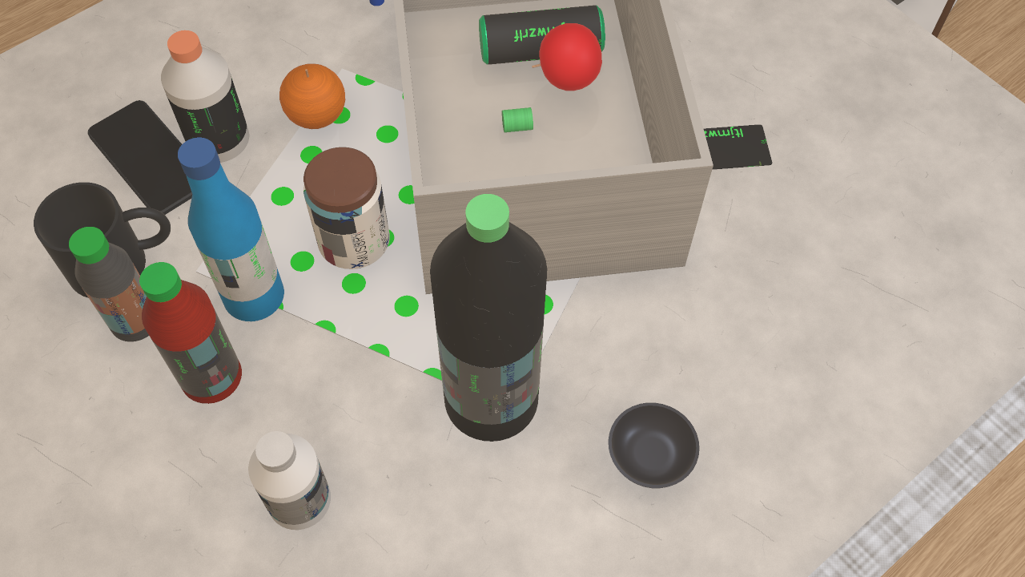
Input: Let me check the distance from the mug located at (x=96, y=212) to the can located at (x=531, y=31). Report lengths in inches. Just the number.
Output: 19.1
Input: I want to know how far the bottle located at (x=203, y=95) is from the camera. Report lengths in inches. Just the number.
Output: 42.1
Input: Which has the lower depth value, the surface at (x=157, y=344) or the surface at (x=516, y=55)?
Output: surface at (x=157, y=344)
